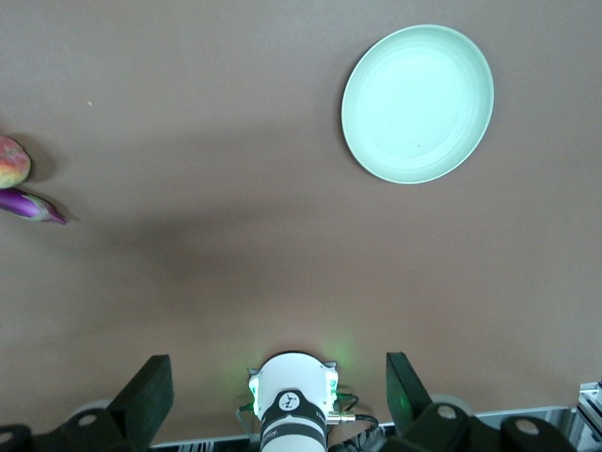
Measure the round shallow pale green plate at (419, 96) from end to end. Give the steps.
Physical size ≈ 21.9 cm
Endpoints: (366, 52), (468, 154)
Size in the image = sqrt((468 - 366)^2 + (154 - 52)^2) = 144 px
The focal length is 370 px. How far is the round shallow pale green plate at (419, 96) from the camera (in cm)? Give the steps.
Distance = focal length * physical size / size in the image = 370 * 21.9 / 144 = 56.3 cm
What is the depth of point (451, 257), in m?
0.656
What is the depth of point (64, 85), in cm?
53.0
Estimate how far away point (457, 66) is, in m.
0.520
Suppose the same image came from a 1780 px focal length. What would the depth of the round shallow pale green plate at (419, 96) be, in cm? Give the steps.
Distance = focal length * physical size / size in the image = 1780 * 21.9 / 144 = 270.7 cm
